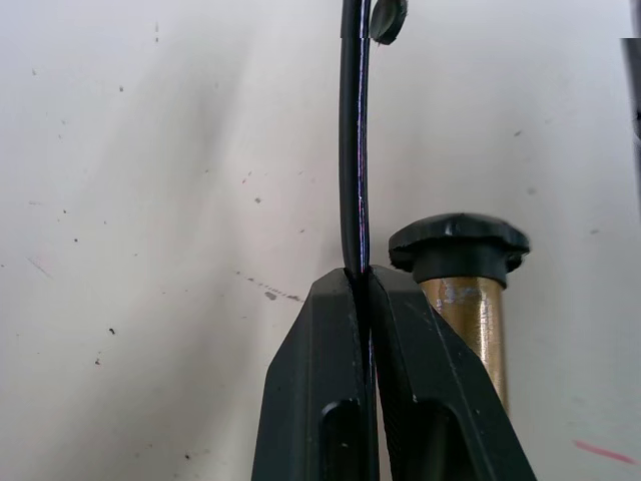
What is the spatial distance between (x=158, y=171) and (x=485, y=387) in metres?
0.153

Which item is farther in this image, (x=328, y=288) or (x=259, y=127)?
(x=259, y=127)

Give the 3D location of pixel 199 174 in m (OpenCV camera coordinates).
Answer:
(-0.052, -0.028, 0.171)

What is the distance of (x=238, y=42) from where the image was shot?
8.11 inches

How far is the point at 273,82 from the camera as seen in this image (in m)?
0.199

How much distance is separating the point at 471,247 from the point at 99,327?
132 mm

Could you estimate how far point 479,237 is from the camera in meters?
0.128

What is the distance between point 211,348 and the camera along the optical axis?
14.2cm

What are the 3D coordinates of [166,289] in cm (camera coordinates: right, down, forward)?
(-5.8, 1.9, 14.9)

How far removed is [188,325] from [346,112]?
9.7 centimetres

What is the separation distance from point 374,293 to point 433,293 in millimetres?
55

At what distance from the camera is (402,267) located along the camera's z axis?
149 millimetres

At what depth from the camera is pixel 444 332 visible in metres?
0.068

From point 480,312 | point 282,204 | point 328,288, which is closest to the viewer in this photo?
point 328,288

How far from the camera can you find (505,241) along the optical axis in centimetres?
12.9

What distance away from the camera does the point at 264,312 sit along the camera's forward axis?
151 millimetres

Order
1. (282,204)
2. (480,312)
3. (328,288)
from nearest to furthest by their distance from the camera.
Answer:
1. (328,288)
2. (480,312)
3. (282,204)

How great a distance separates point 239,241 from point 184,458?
7.9cm

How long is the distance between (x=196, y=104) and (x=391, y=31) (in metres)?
0.120

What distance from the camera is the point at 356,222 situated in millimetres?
92

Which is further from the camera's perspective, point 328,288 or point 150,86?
point 150,86

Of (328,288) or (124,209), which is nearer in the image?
(328,288)

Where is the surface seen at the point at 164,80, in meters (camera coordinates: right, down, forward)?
(-0.075, -0.076, 0.189)
